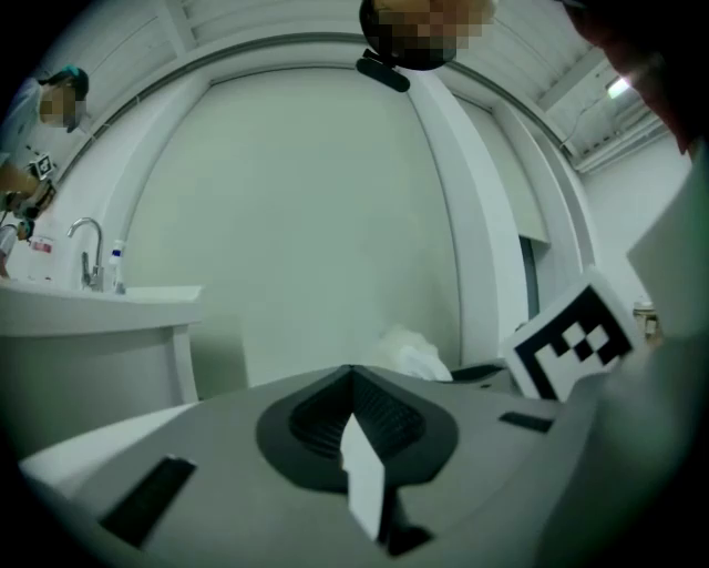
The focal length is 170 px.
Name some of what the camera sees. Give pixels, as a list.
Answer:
- duster (412, 352)

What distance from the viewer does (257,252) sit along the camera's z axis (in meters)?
0.511

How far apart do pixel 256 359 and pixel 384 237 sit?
606 mm

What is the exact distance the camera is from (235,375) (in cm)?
44.3

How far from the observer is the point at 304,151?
23.19 inches

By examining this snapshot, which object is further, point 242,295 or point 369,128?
point 369,128

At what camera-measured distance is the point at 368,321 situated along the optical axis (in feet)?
1.792

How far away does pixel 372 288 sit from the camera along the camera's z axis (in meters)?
0.563

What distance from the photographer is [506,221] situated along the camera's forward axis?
1.682 ft

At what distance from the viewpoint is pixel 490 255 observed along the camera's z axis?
48.3 cm

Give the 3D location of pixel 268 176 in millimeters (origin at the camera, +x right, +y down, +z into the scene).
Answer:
(-341, -416, 550)

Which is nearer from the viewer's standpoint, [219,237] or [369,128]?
[219,237]

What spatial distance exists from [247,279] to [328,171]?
507mm

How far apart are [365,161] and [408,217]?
1.029 feet

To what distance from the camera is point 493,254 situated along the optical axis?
47.5 centimetres

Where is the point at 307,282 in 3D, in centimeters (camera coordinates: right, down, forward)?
(-15.5, -0.1, 52.8)

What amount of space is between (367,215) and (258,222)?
15.44 inches
